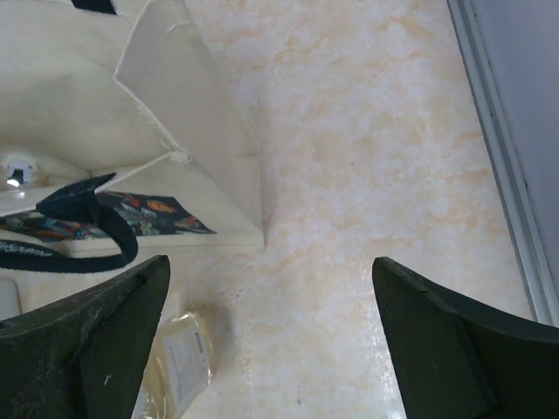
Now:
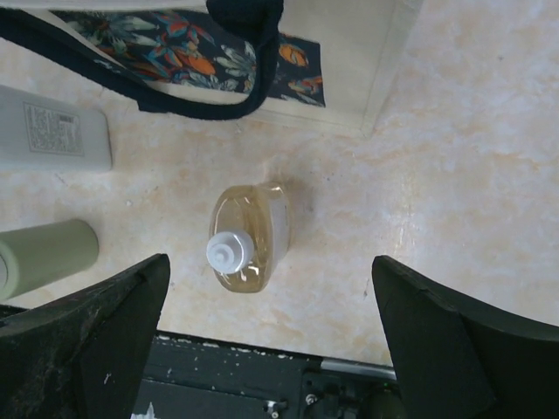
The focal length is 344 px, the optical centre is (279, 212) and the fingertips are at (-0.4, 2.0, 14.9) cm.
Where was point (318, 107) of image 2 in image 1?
[211, 234]
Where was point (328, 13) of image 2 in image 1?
[165, 179]
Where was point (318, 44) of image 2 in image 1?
[173, 197]
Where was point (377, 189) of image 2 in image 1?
[283, 295]
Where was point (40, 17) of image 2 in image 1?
out of view
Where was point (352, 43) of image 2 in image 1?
[197, 192]
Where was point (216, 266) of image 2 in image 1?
out of view
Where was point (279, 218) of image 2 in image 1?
[182, 352]
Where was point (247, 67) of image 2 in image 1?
[136, 217]
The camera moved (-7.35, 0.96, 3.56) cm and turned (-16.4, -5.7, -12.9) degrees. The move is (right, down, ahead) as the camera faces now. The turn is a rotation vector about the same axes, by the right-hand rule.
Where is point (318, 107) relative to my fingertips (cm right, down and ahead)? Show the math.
In image 1: (211, 234)
Lens distortion: small
With the camera's turn undone = (211, 234) rotated by (16.4, 5.7, 12.9) degrees = (253, 123)
Parallax in x = 253 - 318 = -65 px
Pixels from centre = 253 - 279 = -26 px
Depth = (focal length * move right - pixels from centre * move ahead) / parallax = (344 * (-7.35) - (-26) * 3.56) / (-65) = (-2528.4 - (-92.56)) / (-65) = -2435.84 / (-65) = 37.5 cm
Right of the camera = (x - centre x) * depth / focal length = (318 - 279) * 37.5 / 344 = 4.3 cm
Down from the camera = (y - centre y) * depth / focal length = (107 - 212) * 37.5 / 344 = -11.4 cm
Offset = (right, down, depth) - fingertips = (4.3, -11.4, 37.5) - (-0.4, 2.0, 14.9) = (4.7, -13.4, 22.6) cm
Between the fingers? no
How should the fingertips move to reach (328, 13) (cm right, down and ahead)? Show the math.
In image 1: (165, 179)
Lens distortion: small
With the camera's turn undone = (165, 179) rotated by (16.4, 5.7, 12.9) degrees = (216, 54)
Parallax in x = 216 - 328 = -112 px
Pixels from centre = 216 - 279 = -63 px
Depth = (focal length * move right - pixels from centre * move ahead) / parallax = (344 * (-7.35) - (-63) * 3.56) / (-112) = (-2528.4 - (-224.28)) / (-112) = -2304.12 / (-112) = 20.6 cm
Right of the camera ~ 3.0 cm
Down from the camera ~ -12.1 cm
Offset = (right, down, depth) - fingertips = (3.0, -12.1, 20.6) - (-0.4, 2.0, 14.9) = (3.4, -14.1, 5.7) cm
Between the fingers? no
